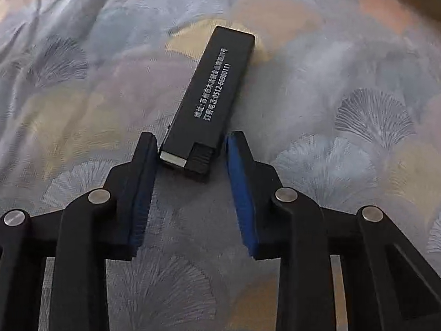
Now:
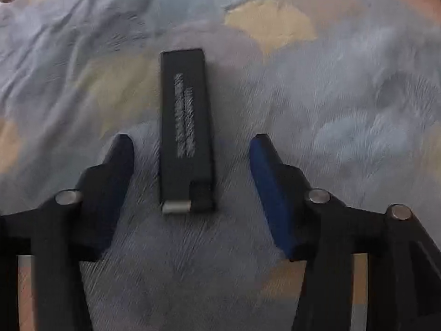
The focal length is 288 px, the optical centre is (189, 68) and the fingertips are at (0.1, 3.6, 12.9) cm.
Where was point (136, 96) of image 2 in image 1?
[78, 133]
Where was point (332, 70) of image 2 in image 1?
[286, 93]
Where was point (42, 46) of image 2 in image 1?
out of view
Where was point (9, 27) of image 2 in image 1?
out of view
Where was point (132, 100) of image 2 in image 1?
[74, 138]
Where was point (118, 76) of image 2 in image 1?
[59, 112]
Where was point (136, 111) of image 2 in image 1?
[78, 149]
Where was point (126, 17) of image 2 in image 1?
[66, 45]
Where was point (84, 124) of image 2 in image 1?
[28, 165]
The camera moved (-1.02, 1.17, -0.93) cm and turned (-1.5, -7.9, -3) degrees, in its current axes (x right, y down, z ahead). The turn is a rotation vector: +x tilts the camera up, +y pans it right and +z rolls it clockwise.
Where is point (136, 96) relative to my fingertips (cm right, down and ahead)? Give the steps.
In image 1: (78, 133)
Lens distortion: too large to triangulate
Depth ≈ 14.7 cm
Right of the camera = (x - centre x) * depth / focal length = (136 - 189) * 14.7 / 288 = -2.7 cm
Down from the camera = (y - centre y) * depth / focal length = (96 - 68) * 14.7 / 288 = 1.4 cm
Offset = (right, down, depth) - fingertips = (-2.7, 1.4, 14.7) - (0.1, 3.6, 12.9) = (-2.8, -2.2, 1.8) cm
Between the fingers? no
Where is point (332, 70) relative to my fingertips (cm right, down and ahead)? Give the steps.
In image 1: (286, 93)
Lens distortion: too large to triangulate
Depth ≈ 14.4 cm
Right of the camera ≈ 7.9 cm
Down from the camera ≈ 0.1 cm
Offset = (right, down, depth) - fingertips = (7.9, 0.1, 14.4) - (0.1, 3.6, 12.9) = (7.8, -3.5, 1.5) cm
Between the fingers? no
